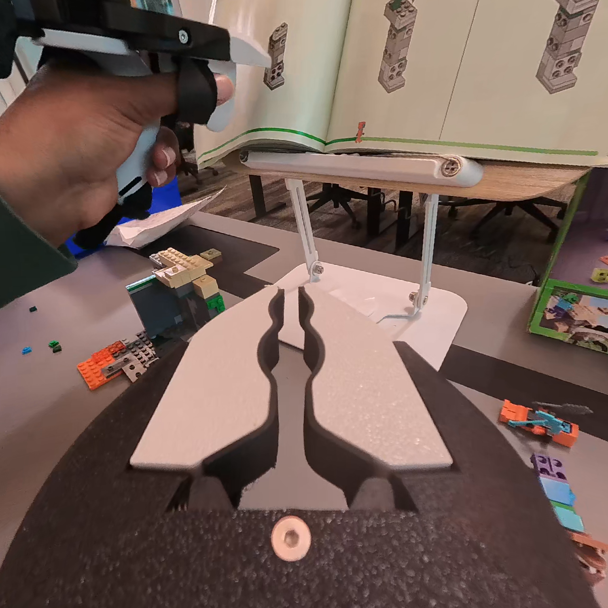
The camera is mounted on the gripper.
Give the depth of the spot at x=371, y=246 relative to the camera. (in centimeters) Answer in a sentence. Looking through the camera, the spot at x=371, y=246 is about 206.5 centimeters away.
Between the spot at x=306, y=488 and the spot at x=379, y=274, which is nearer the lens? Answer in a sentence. Of the spot at x=379, y=274 and the spot at x=306, y=488, the one in front from the camera's view is the spot at x=306, y=488.
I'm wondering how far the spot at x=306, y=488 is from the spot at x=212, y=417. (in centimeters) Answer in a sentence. distance from the spot at x=212, y=417 to the spot at x=306, y=488 is roughly 18.2 centimeters
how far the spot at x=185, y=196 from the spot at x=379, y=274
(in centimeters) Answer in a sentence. The 3D distance between the spot at x=185, y=196 and the spot at x=379, y=274 comes to 348.3 centimeters.
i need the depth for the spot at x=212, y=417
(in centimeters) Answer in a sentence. The spot at x=212, y=417 sits 7.2 centimeters from the camera.
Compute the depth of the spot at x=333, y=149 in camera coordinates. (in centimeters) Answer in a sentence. The scene depth at the spot at x=333, y=149 is 26.0 centimeters.
